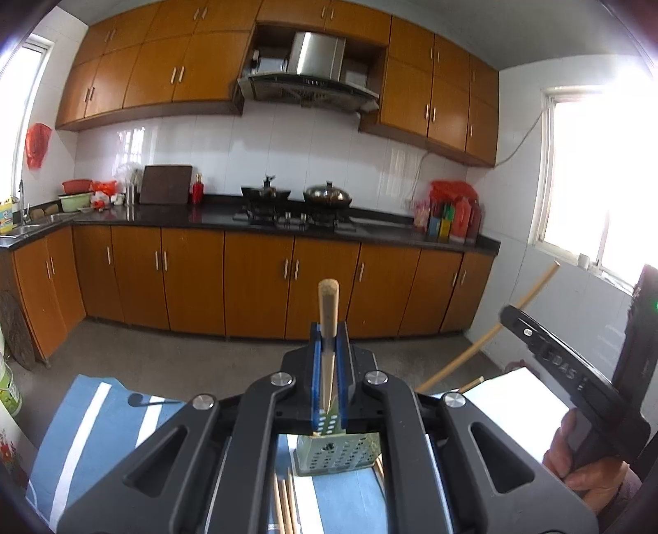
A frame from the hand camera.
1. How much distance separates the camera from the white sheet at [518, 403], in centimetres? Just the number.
45.7
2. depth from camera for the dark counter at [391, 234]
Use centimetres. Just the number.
161.2
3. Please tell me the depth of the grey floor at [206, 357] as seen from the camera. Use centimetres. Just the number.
132.0
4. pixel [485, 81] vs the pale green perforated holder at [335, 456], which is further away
pixel [485, 81]
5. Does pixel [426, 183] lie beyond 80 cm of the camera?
yes
